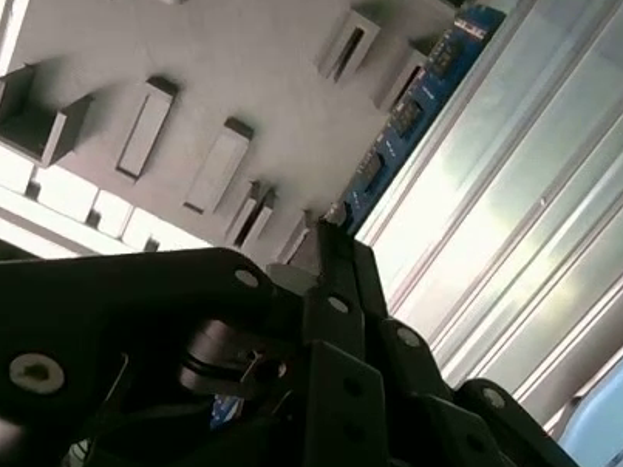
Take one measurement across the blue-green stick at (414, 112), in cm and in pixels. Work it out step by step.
True span: about 6.8 cm
Edge pixels: (340, 220), (488, 6)
Span in pixels = sqrt((488 - 340)^2 + (220 - 6)^2) = 260 px
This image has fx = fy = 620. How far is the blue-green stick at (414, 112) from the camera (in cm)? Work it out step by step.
Distance = focal length * true span / span in pixels = 620 * 6.8 / 260 = 16.2 cm
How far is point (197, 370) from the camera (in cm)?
11.2
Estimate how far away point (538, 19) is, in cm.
32.0
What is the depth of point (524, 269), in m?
0.393
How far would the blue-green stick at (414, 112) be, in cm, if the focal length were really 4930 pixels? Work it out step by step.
Distance = focal length * true span / span in pixels = 4930 * 6.8 / 260 = 128.9 cm
